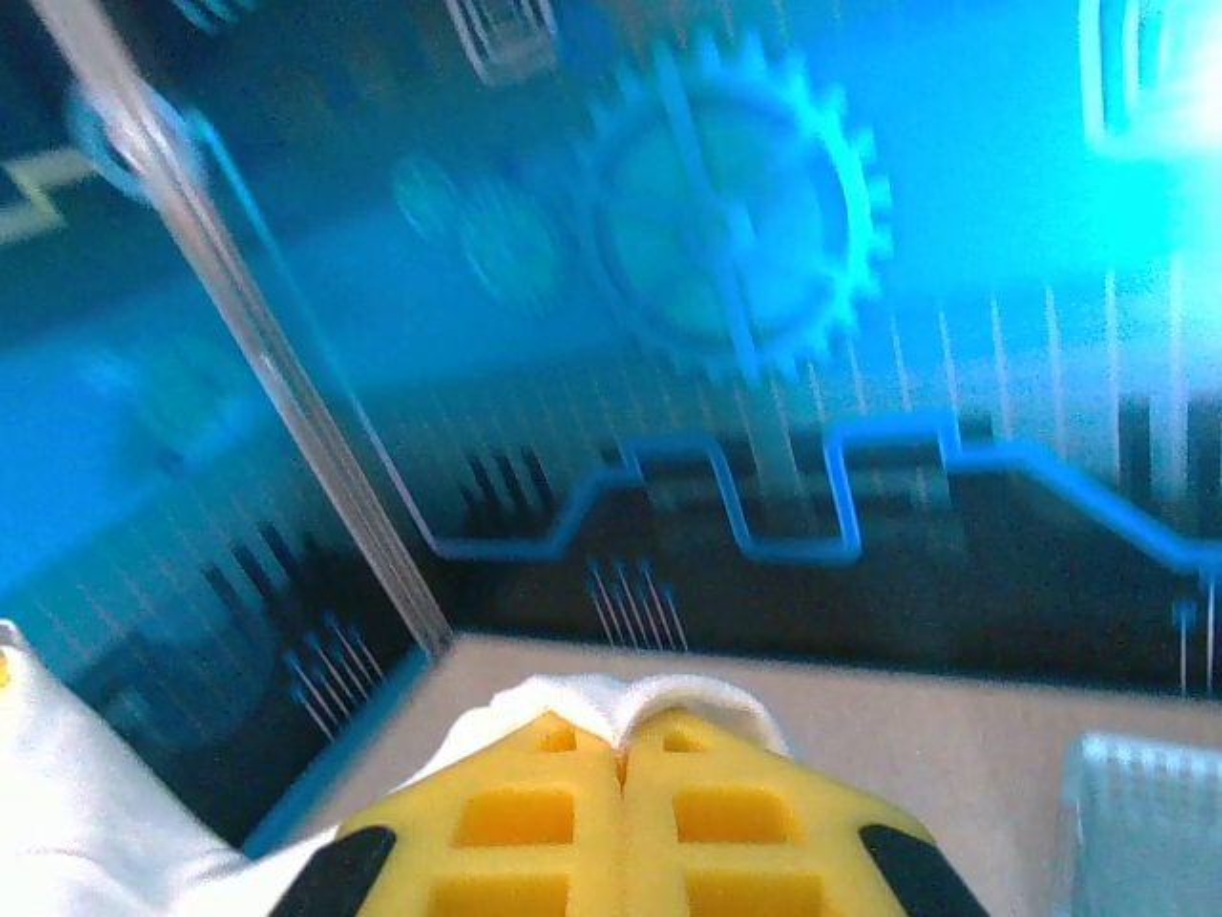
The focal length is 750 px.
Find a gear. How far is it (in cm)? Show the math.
Pixel: (736, 201)
Endpoints: (731, 55), (739, 372)
Size in pixels = sqrt((739 - 731)^2 + (372 - 55)^2) = 317 px
Actual size ≈ 26.0 cm
Depth = focal length * actual size / size in pixels = 750 * 26.0 / 317 = 61.5 cm
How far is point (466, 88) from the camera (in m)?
0.655
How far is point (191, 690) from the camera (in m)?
0.855
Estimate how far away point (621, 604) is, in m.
0.947
